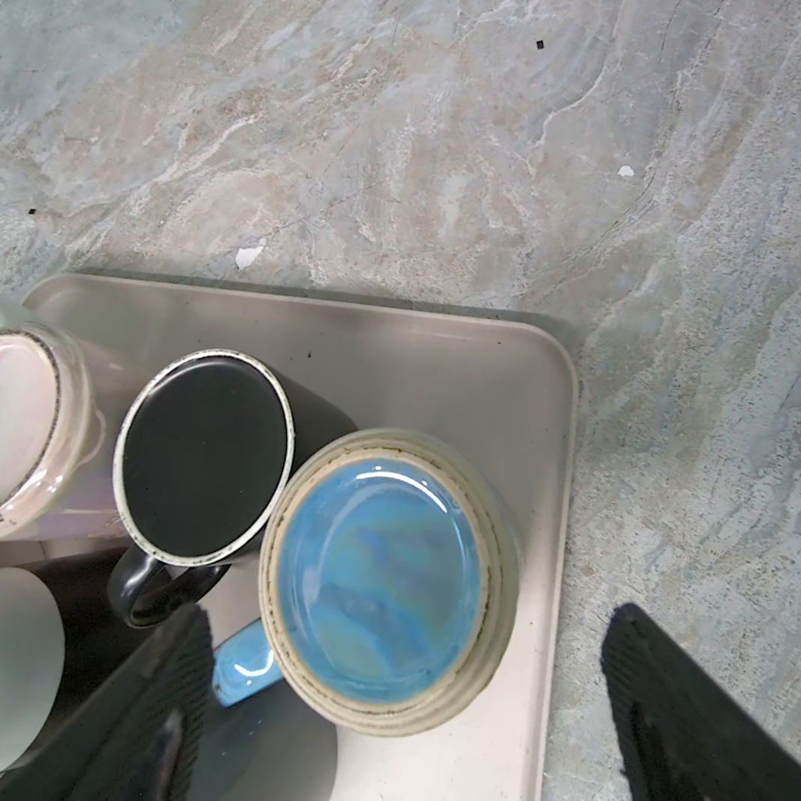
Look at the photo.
Someone meant to say 'the left one' of the blue mug at (381,630) and the black mug at (221,430), as the camera sees them, but said 'the right one' by mistake. Which did they intend, the blue mug at (381,630) or the black mug at (221,430)?
Answer:
the black mug
Would a gripper moving from the blue mug at (381,630) to the black mug at (221,430) need to go leftward in the frame?
Answer:
yes
